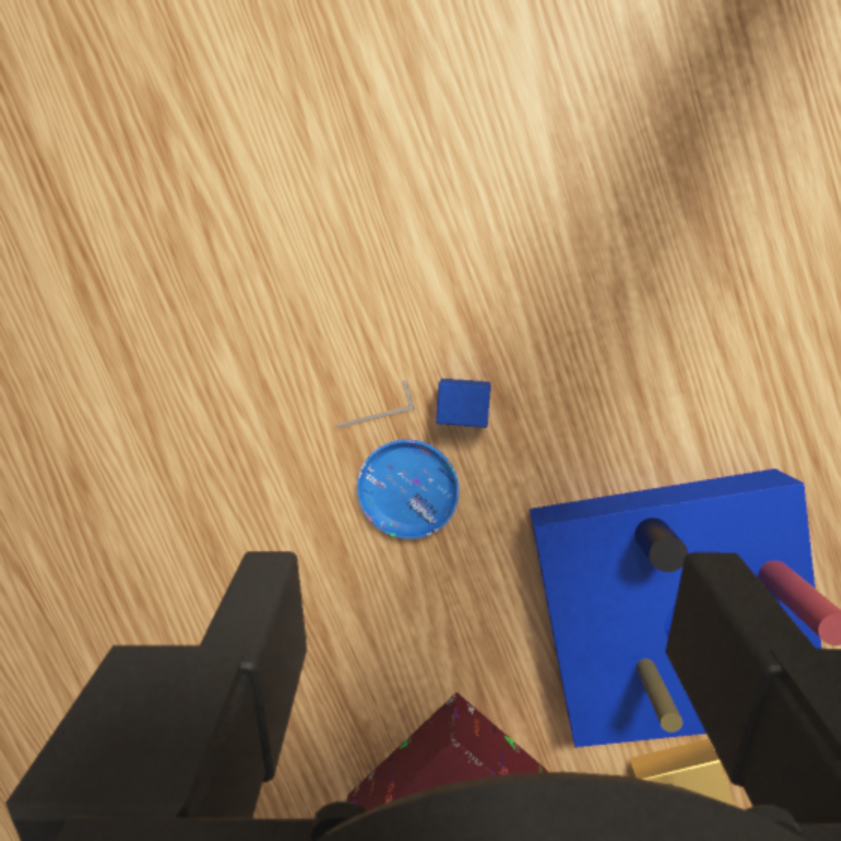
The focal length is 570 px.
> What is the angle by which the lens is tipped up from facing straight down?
12 deg
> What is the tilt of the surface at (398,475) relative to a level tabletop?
0 deg
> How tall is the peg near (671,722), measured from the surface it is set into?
0.05 m
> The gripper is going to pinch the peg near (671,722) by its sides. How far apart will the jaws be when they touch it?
0.01 m
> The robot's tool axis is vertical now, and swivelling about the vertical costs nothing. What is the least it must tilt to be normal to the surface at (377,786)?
90 deg
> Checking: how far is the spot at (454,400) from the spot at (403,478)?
0.07 m
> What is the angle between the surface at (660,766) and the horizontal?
89 deg
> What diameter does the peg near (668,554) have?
0.02 m
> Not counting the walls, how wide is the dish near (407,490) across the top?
0.06 m
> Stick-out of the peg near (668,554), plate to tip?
0.03 m
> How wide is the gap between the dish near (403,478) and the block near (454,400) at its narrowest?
0.02 m
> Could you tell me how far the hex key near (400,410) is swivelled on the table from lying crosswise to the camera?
15 deg
